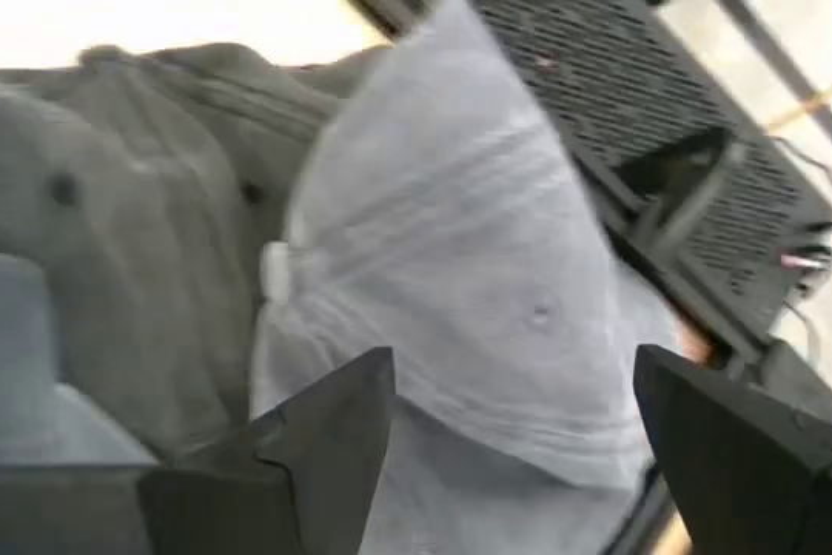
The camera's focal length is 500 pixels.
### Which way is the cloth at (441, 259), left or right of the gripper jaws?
left

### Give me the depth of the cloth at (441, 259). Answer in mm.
about 136 mm

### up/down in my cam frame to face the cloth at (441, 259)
up

